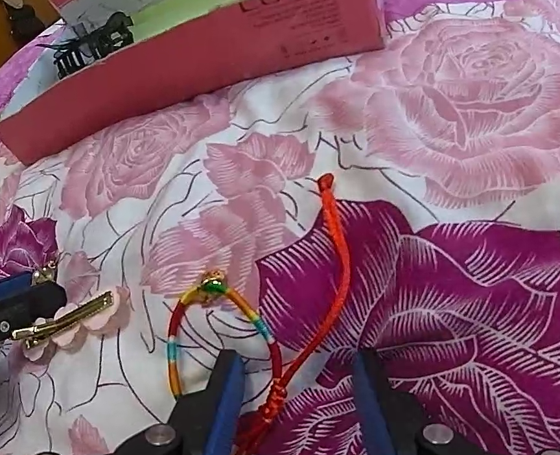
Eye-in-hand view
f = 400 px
Of point x=441, y=304 and point x=303, y=73, which has the smaller depth?
Point x=441, y=304, by the look of it.
For this image, determine the depth of point x=176, y=64. Give it in meters.
I'd estimate 0.196 m.
If you measured straight from point x=441, y=304 to point x=483, y=317 with a ruler, what would you get? Give it in meters.
About 0.012 m apart.
